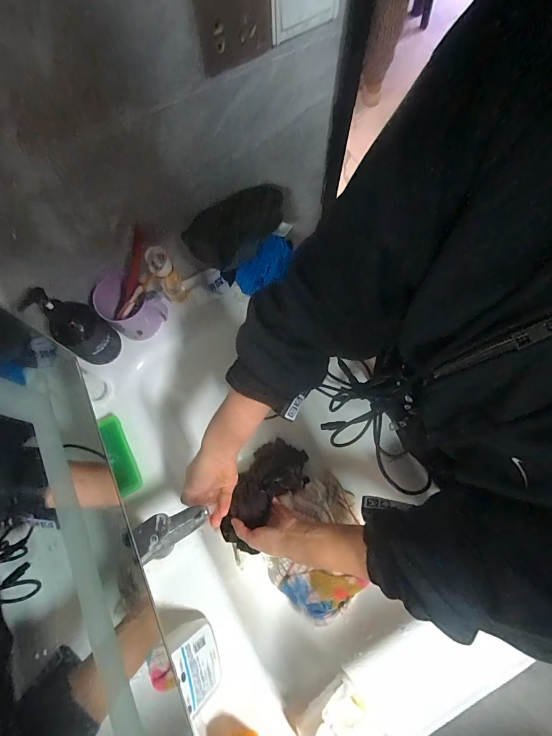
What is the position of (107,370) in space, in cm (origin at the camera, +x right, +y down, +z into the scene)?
(-30.3, 0.6, 63.3)

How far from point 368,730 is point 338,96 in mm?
864

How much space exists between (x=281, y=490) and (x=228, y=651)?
0.824 feet

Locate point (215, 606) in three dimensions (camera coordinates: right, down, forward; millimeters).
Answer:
(-95, 378, 542)

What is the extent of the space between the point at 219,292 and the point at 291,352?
31.2 cm

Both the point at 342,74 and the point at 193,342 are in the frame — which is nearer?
the point at 342,74

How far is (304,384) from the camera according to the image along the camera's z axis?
0.44 meters

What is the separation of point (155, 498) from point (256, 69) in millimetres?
614

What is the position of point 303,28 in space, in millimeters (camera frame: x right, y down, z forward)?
(31, -387, 424)

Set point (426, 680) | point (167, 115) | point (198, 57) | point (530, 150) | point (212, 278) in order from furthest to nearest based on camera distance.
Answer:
point (212, 278) > point (426, 680) > point (167, 115) > point (198, 57) > point (530, 150)

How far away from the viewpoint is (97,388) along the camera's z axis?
62.2 centimetres

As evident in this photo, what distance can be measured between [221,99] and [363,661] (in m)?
0.78

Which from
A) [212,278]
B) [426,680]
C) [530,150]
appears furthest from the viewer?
[212,278]

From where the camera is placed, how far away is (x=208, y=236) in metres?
0.58

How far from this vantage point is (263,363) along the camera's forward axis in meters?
0.41

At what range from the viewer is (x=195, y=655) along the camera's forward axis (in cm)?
45.2

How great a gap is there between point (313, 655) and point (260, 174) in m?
0.76

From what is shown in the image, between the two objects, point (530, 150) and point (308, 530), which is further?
point (308, 530)

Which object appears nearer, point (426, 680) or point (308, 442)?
point (426, 680)

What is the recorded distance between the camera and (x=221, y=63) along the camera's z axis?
0.41 metres

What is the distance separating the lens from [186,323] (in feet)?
2.19

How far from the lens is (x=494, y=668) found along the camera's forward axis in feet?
1.59

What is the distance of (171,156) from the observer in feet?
1.60
